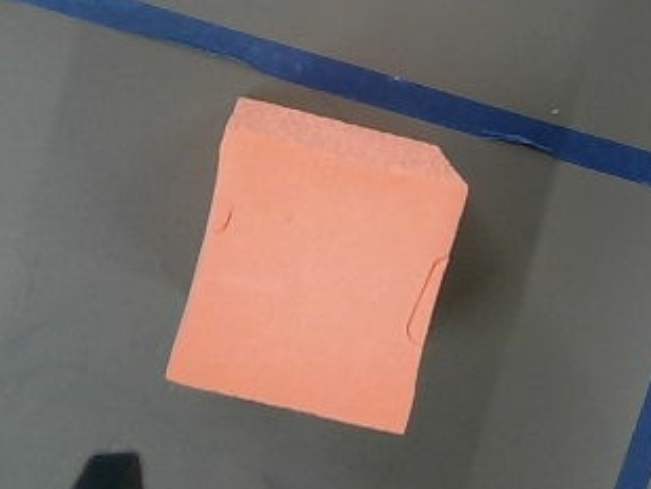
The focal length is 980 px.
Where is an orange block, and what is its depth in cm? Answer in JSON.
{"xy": [331, 216], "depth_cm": 22.3}
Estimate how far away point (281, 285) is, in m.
0.225
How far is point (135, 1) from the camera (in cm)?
27.2
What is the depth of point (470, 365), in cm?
29.2
